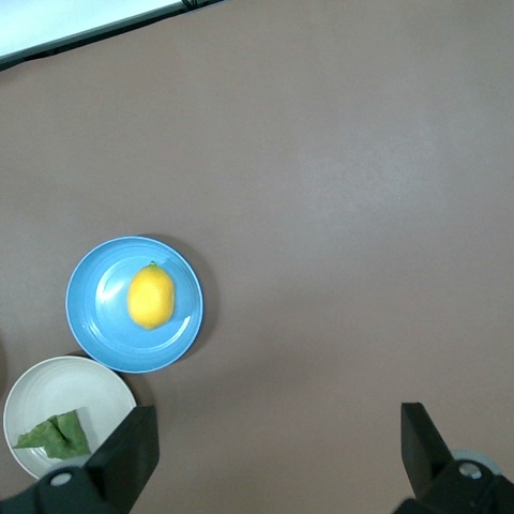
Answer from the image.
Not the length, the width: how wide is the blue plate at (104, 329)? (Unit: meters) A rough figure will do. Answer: about 0.20 m
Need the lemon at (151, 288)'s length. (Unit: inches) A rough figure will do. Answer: about 4 in
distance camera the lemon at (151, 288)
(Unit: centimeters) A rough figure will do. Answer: about 55 cm
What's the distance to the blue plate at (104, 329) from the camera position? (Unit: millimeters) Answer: about 609 mm
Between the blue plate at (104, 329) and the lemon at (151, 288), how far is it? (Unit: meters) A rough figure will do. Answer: about 0.12 m
